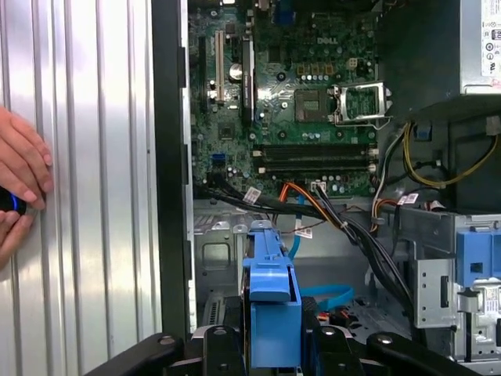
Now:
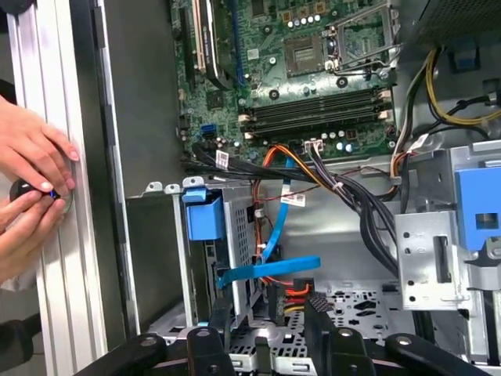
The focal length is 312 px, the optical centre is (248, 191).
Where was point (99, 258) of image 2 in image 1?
[164, 295]
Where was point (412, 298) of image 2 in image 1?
[424, 319]
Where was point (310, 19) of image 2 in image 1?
[320, 77]
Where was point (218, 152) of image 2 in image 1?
[252, 189]
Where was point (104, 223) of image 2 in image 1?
[173, 261]
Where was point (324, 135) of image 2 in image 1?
[324, 177]
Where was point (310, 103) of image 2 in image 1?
[313, 148]
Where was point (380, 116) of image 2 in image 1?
[367, 167]
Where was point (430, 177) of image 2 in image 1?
[422, 228]
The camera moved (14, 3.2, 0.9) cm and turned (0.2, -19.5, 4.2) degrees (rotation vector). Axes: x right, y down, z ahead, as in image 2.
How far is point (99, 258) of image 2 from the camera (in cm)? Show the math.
In image 1: (164, 295)
Lens distortion: small
Without the rotation = (164, 295) rotated by (-0.2, 19.5, -4.2) degrees = (280, 295)
Shift in x = 280 - 99 = 181 px
Pixels from centre = 280 - 248 = 32 px
Depth = (focal length · move right - pixels from centre · move ahead) / shift = (312 · 14 - 32 · 0.9) / 181 = (4368 - 28.8) / 181 = 4339.2 / 181 = 24.0 cm
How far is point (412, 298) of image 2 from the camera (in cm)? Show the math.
In image 1: (424, 319)
Lens distortion: small
Without the rotation = (424, 319) rotated by (-0.2, 19.5, -4.2) degrees = (620, 341)
Shift in x = 620 - 412 = 208 px
Pixels from centre = 620 - 248 = 372 px
Depth = (focal length · move right - pixels from centre · move ahead) / shift = (312 · 14 - 372 · 0.9) / 208 = (4368 - 334.8) / 208 = 4033.2 / 208 = 19.4 cm
